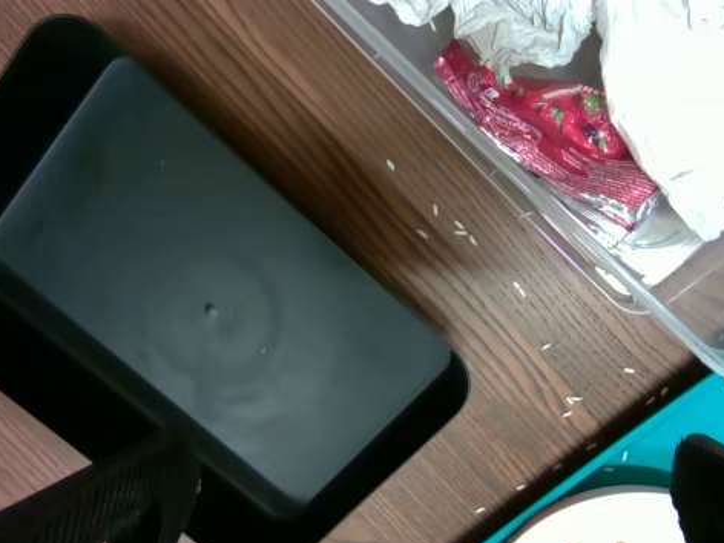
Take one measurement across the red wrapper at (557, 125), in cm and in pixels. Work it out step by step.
Physical size ≈ 12.0 cm
Edges: (448, 47), (656, 195)
Apparent size = √((656 − 448)² + (195 − 47)²) = 255 px
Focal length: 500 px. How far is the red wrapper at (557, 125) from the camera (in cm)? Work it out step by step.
Distance = focal length × physical size / apparent size = 500 × 12.0 / 255 = 23.5 cm
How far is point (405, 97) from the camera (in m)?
0.263
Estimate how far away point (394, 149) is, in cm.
27.0
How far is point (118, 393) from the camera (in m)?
0.304
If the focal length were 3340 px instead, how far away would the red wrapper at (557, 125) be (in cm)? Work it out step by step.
Distance = focal length × physical size / apparent size = 3340 × 12.0 / 255 = 157.2 cm
